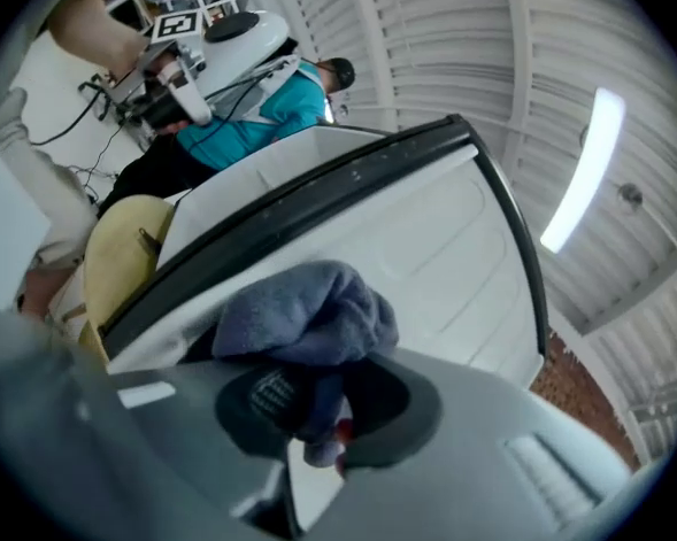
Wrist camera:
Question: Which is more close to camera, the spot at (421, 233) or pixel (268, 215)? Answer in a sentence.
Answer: Pretty sure it's pixel (268, 215).

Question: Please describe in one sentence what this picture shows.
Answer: A wide-angle view from a gripper shows it grasping a bluish-grey cloth before a large white object with black edging, with people and equipment in the background under a white ribbed ceiling.

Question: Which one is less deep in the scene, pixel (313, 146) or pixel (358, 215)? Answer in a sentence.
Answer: That would be pixel (358, 215).

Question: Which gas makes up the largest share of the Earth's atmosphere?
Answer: Nitrogen makes up the largest share of the Earth's atmosphere.

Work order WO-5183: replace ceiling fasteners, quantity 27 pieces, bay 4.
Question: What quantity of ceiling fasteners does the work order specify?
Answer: The work order specifies 27 pieces.

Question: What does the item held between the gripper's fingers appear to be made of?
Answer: It appears to be made of a soft, fuzzy fabric.

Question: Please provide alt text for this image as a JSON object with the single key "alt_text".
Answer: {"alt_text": "Fisheye view of a grey gripper holding a bluish-grey cloth near a white object with black trim"}

